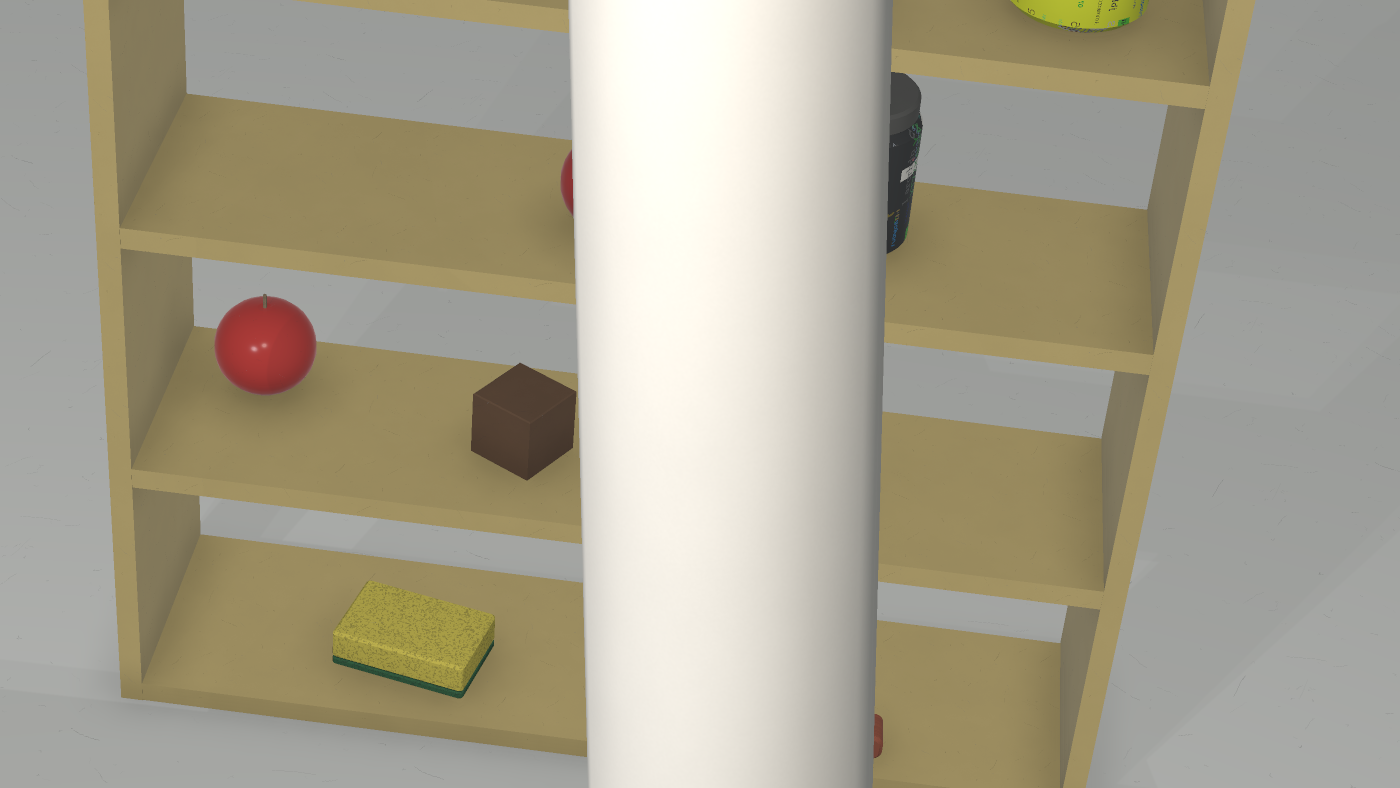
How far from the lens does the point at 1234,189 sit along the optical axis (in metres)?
2.688

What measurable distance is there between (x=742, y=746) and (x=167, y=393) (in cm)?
140.7

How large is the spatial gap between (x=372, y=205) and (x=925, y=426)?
429mm

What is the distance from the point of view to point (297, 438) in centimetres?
193.7

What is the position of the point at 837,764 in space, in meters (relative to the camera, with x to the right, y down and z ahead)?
(0.030, 0.081, 0.626)

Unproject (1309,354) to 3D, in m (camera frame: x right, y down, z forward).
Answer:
(0.524, -0.034, 2.477)

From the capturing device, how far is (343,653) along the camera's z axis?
2030mm

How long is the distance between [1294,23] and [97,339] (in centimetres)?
130.4

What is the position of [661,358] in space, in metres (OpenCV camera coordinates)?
(-0.008, -0.007, 0.576)

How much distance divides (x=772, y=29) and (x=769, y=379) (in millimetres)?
73

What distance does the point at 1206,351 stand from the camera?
246.8cm

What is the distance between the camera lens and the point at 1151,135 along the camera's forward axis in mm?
2757

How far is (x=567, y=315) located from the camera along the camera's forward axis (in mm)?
2437

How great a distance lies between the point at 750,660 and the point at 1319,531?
174.3 cm

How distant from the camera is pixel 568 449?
194.7 centimetres

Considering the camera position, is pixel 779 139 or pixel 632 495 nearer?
pixel 779 139

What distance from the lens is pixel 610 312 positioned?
1.902 ft

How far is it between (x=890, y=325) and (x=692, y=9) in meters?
1.232

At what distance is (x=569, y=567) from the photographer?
2169 millimetres
